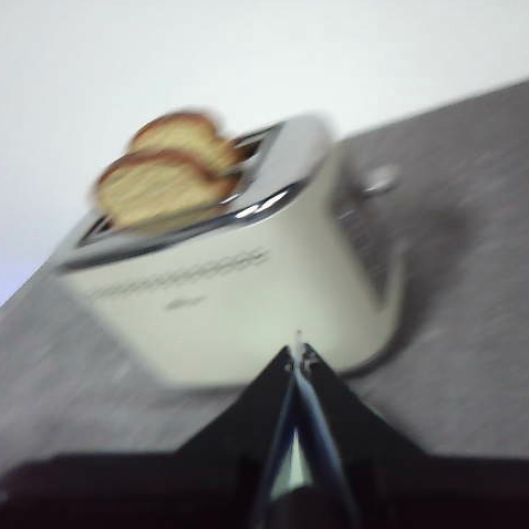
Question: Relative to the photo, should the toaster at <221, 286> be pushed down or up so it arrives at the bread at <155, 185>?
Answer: up

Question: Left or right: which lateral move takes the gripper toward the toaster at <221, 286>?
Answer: left

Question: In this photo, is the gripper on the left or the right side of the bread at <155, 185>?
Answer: right

